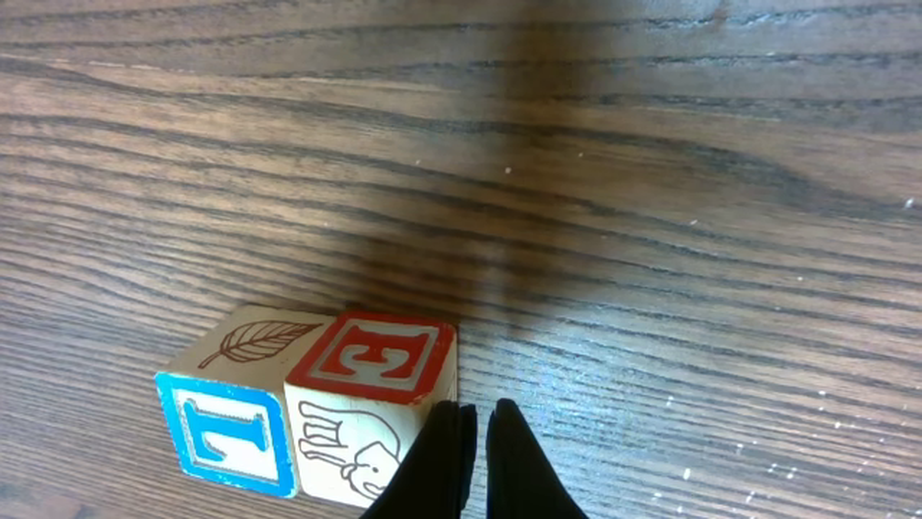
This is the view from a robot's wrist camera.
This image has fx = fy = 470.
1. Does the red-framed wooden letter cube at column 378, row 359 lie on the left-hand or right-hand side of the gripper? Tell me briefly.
That's left.
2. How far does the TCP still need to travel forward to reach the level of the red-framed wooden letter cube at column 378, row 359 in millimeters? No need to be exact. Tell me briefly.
Approx. 9 millimetres.
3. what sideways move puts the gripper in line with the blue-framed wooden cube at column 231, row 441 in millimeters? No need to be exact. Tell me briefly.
It comes to 49 millimetres to the left.
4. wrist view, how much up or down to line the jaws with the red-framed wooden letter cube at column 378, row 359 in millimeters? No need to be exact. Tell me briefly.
The red-framed wooden letter cube at column 378, row 359 is 10 millimetres up.
